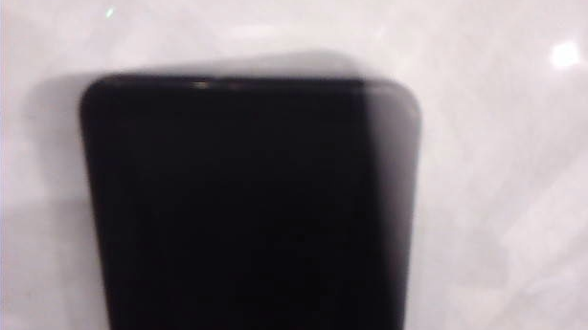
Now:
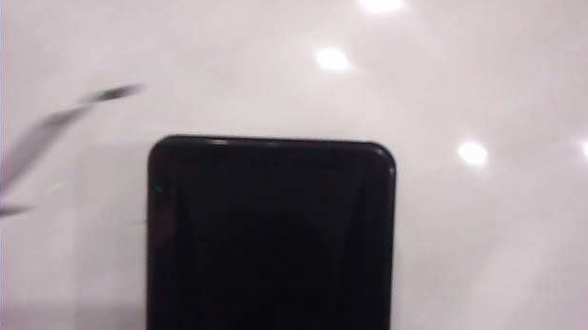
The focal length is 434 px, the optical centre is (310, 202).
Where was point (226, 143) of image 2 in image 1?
moved
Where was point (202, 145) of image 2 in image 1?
moved
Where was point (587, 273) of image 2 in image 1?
out of view
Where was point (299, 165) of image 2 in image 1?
moved
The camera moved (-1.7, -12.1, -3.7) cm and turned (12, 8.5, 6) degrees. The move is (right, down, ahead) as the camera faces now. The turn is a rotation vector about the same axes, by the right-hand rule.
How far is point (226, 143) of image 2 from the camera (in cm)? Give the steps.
In image 1: it moved, so can't triangulate
Depth by eye ~ 9.4 cm
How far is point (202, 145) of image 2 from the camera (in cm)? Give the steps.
In image 1: it moved, so can't triangulate
Depth by eye ~ 9.3 cm
